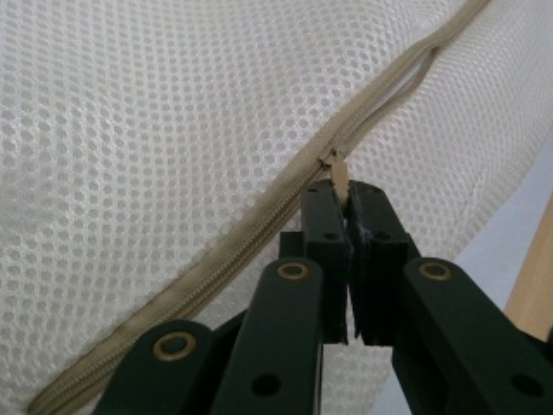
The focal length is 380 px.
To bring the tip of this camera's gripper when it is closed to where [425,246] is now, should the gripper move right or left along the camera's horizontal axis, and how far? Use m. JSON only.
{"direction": "right", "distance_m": 0.040}

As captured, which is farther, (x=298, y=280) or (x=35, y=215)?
(x=35, y=215)

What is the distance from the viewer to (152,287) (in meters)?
0.108

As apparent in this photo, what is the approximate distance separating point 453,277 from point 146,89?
11.5 cm

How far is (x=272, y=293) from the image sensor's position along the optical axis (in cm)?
6.7

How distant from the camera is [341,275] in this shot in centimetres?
8.1

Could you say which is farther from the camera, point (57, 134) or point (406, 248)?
point (57, 134)

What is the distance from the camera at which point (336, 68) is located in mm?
132

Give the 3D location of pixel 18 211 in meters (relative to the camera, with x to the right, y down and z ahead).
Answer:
(-0.067, 0.001, 0.101)

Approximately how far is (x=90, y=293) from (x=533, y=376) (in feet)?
0.329

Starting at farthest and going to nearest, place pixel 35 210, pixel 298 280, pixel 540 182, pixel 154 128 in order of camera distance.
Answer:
pixel 540 182 → pixel 154 128 → pixel 35 210 → pixel 298 280

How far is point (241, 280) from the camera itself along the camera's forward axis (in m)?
0.117

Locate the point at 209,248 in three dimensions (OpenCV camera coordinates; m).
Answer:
(-0.020, 0.012, 0.115)

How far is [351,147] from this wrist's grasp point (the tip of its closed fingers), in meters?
0.031

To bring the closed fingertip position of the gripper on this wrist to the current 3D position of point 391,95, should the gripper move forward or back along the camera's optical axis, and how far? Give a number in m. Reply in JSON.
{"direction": "forward", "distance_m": 0.036}

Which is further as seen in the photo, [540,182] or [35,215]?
[540,182]

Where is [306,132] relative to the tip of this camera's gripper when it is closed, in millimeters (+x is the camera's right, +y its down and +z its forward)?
(-7, -27, 14)

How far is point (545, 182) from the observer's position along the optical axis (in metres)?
0.220

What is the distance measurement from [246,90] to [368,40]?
5.1cm

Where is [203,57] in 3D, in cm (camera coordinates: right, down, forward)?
(-2.8, -5.7, 14.5)

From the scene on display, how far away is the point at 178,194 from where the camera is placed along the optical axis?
12.4 centimetres

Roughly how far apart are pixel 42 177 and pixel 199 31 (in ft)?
0.275

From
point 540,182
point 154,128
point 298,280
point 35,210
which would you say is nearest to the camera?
point 298,280

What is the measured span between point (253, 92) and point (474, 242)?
13.6 centimetres

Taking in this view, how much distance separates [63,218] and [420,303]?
9.4cm

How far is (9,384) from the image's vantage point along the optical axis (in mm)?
93

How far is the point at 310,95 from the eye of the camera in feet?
0.421
